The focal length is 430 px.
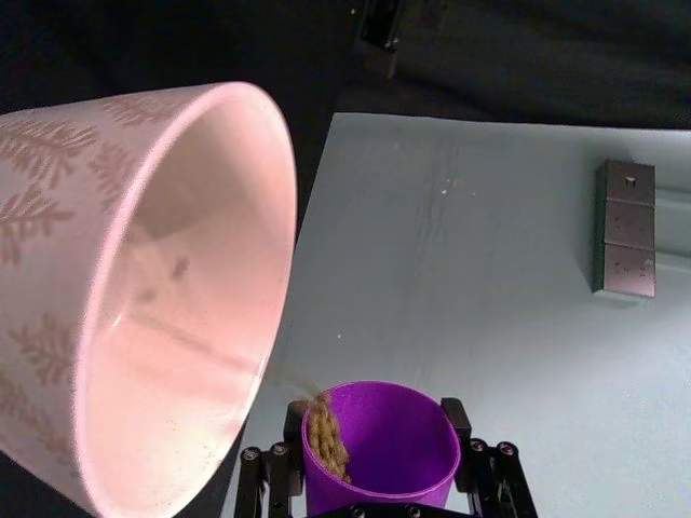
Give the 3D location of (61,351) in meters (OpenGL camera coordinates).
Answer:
(-0.052, -0.017, -0.077)

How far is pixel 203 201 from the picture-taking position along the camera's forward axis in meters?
0.18

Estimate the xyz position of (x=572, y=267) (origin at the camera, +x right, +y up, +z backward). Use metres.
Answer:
(0.424, -0.014, -0.786)

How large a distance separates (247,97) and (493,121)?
0.78 metres

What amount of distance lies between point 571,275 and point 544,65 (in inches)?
15.64

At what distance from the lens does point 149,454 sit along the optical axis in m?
0.14

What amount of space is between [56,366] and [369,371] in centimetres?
70.4

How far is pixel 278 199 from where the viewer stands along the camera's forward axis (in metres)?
0.19

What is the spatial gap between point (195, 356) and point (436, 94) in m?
0.76

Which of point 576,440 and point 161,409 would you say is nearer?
point 161,409

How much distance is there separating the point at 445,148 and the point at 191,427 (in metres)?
0.82

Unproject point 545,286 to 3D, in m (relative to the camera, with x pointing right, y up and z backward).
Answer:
(0.369, -0.050, -0.778)

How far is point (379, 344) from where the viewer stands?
0.77 meters

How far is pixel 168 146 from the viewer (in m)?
0.09

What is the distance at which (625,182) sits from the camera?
796mm

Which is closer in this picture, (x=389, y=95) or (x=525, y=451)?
(x=525, y=451)

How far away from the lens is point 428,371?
2.445 ft

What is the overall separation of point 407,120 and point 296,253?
14.73 inches

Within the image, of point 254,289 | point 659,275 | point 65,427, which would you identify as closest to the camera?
point 65,427

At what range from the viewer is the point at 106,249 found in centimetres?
7.8

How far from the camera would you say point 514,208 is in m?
0.83

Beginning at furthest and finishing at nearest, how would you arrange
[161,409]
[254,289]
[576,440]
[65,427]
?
[576,440]
[254,289]
[161,409]
[65,427]

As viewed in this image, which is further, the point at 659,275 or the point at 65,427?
the point at 659,275
